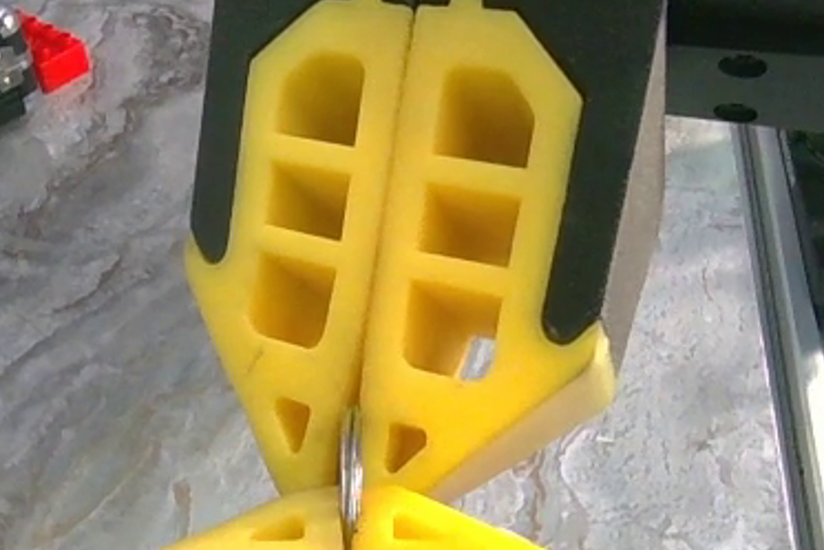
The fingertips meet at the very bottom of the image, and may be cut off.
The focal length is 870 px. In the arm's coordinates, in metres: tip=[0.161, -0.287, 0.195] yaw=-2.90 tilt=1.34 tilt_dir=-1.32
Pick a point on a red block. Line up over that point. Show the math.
Red block: pixel (56, 62)
Going straight down, the gripper lands: below the picture
Gap right in the picture ≈ -0.168 m
Gap up in the picture ≈ 0.380 m
Picture right, in the arm's axes = (cos(yaw), sin(yaw)) = (cos(-2.90), sin(-2.90)) = (-0.971, -0.239)
Picture up, in the arm's axes = (-sin(yaw), cos(yaw)) = (0.239, -0.971)
Move = gap right · picture right + gap up · picture up = -0.168 · (-0.971, -0.239) + 0.380 · (0.239, -0.971) = (0.254, -0.329) m
New position = tip + move = (0.161, -0.287) + (0.254, -0.329) = (0.415, -0.616) m
Distance to move = √(0.254² + (-0.329)²) = 0.416 m
Lined up to begin with (within 0.02 m)? 0.416 ≥ 0.02, so no
